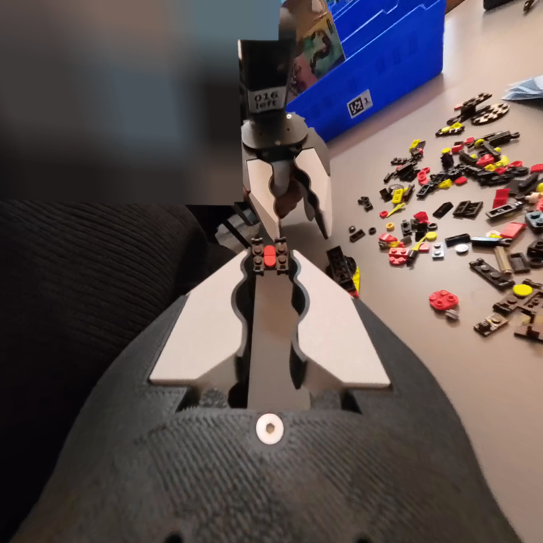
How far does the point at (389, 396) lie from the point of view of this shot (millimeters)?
60 mm
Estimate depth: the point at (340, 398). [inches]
2.5 in
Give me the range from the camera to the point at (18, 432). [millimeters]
134 mm
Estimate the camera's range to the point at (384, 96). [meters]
0.414 m
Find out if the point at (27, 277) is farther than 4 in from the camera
yes
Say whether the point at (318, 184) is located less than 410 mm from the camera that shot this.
yes
